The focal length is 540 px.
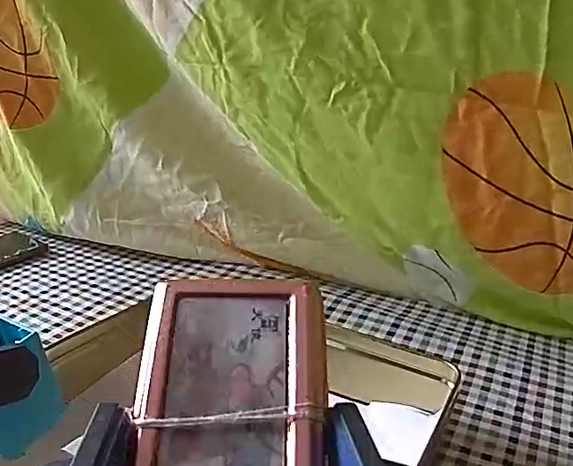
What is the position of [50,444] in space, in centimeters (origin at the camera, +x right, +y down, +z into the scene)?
(-12.3, 11.1, 25.0)

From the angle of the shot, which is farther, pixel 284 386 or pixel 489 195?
pixel 489 195

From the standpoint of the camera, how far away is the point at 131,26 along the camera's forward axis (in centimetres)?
47.0

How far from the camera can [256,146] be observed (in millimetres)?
460

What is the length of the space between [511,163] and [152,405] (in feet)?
1.113

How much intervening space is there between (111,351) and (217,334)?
217mm

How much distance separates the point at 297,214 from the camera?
474mm

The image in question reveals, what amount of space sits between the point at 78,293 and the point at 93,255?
0.094m

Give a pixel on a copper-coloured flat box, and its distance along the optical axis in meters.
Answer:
[226, 428], 0.106 meters

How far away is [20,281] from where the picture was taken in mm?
457

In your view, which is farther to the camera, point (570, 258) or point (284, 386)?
point (570, 258)

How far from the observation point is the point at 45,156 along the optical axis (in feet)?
1.703

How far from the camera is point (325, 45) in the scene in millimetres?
398

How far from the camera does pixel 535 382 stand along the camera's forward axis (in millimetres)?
355

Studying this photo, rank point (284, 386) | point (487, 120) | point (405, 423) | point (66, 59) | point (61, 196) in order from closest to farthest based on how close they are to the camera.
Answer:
point (284, 386) → point (405, 423) → point (487, 120) → point (66, 59) → point (61, 196)

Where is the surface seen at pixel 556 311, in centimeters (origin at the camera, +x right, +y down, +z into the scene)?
(21.9, 5.9, 39.5)

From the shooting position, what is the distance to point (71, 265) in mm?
506

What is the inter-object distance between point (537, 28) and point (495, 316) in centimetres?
23.3
